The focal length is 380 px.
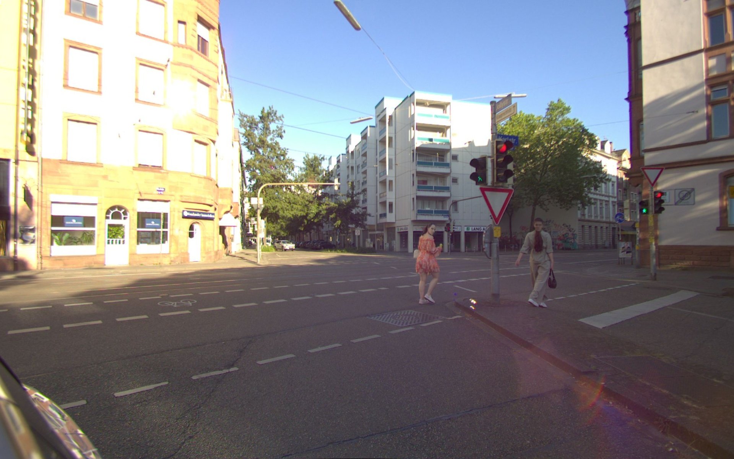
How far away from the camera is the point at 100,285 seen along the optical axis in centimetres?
1275

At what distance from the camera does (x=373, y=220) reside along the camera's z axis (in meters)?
57.2

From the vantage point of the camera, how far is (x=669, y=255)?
58.4 feet

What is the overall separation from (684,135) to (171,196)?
84.6ft

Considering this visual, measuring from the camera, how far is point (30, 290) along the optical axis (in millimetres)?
11353

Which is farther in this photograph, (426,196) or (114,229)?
(426,196)

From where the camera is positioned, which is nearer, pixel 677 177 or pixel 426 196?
pixel 677 177

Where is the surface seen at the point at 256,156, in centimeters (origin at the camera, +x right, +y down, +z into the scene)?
(-1473, -985, 5370)

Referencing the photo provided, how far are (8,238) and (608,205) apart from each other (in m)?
72.0

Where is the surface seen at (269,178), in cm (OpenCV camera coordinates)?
(-1278, -668, 5298)

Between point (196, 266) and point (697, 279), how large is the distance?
2314 cm

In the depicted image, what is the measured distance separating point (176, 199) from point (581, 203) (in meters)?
54.1

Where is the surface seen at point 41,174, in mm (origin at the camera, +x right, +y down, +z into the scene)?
(-14906, -2446, 17747)

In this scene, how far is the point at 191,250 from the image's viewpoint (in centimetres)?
2296

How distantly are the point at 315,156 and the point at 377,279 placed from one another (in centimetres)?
6307

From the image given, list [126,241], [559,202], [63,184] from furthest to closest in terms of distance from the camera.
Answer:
1. [559,202]
2. [126,241]
3. [63,184]

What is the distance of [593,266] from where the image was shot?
22075mm

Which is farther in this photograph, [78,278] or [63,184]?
[63,184]

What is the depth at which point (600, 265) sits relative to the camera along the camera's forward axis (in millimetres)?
22737

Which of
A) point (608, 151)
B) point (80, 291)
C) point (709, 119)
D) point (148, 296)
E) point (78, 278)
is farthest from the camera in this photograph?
point (608, 151)

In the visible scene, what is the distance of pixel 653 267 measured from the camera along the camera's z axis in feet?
59.5

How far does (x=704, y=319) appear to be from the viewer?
712cm

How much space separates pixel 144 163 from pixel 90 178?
2.61 metres
